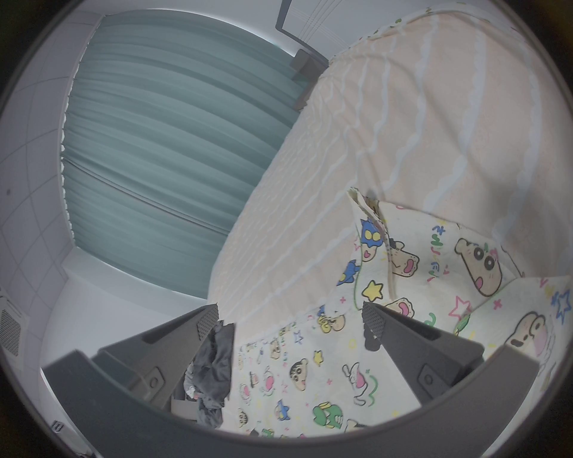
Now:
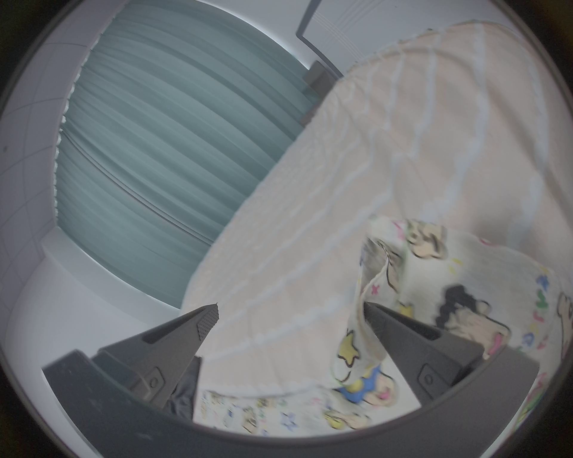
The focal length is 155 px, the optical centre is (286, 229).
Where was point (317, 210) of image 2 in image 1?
[311, 195]
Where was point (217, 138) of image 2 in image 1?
[219, 136]
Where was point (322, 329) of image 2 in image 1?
[316, 272]
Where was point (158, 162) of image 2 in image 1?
[167, 167]
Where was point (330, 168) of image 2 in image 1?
[319, 160]
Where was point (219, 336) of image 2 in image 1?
[248, 301]
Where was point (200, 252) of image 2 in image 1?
[218, 243]
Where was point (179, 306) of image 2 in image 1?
[205, 295]
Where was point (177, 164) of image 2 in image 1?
[185, 166]
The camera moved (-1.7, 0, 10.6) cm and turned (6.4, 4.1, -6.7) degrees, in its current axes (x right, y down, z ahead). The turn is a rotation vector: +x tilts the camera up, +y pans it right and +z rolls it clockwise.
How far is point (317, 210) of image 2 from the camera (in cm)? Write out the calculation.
Same point in image 1: (311, 195)
Lens distortion: small
Corrected for the turn = (311, 195) rotated by (-6.4, -4.1, 6.7) degrees = (302, 215)
Disparity in x = 302 − 317 = -15 px
Pixels from centre = 302 − 286 = 16 px
Depth = (focal length × move right − pixels from centre × move ahead) ÷ disparity = (155 × (-1.7) − 16 × 10.6) ÷ (-15) = (-263.5 − 169.6) ÷ (-15) = -433.1 ÷ (-15) = 28.9 cm
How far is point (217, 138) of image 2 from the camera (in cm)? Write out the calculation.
Same point in image 1: (219, 136)
Lens distortion: too large to triangulate
Depth by eye ≈ 103.0 cm
